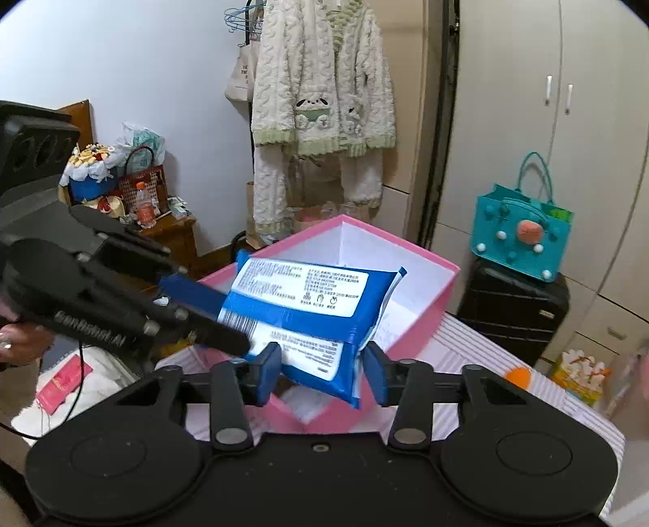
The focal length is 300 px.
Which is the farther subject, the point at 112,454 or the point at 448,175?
the point at 448,175

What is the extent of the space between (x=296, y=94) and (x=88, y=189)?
2.656 ft

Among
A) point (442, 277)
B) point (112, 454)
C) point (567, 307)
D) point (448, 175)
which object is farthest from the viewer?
point (448, 175)

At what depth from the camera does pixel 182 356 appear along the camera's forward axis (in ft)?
1.220

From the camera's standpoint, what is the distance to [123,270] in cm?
17.6

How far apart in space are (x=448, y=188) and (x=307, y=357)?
1.029m

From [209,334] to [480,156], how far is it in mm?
1025

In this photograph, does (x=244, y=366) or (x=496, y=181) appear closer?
(x=244, y=366)

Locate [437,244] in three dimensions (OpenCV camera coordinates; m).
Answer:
(0.461, -0.146, 1.118)

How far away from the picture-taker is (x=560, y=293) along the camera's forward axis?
70.7 centimetres

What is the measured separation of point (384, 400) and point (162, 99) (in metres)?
1.446

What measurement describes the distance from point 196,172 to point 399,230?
3.338 ft

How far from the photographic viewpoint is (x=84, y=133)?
2.722 feet

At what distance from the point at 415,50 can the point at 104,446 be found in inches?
51.36

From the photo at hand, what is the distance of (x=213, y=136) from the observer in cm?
130.0

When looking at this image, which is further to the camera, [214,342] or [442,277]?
[442,277]

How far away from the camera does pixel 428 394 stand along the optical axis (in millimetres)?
73

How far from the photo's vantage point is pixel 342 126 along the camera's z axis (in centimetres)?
95.2

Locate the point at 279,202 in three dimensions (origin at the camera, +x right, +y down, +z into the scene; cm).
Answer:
(-14.1, -27.9, 104.3)

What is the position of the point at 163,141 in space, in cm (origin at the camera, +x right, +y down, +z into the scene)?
(-67.0, -60.0, 107.2)

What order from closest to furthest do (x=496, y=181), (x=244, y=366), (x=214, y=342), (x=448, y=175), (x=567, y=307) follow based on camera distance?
(x=244, y=366) < (x=214, y=342) < (x=567, y=307) < (x=496, y=181) < (x=448, y=175)

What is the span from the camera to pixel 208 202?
57.73 inches

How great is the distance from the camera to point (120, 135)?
974 millimetres
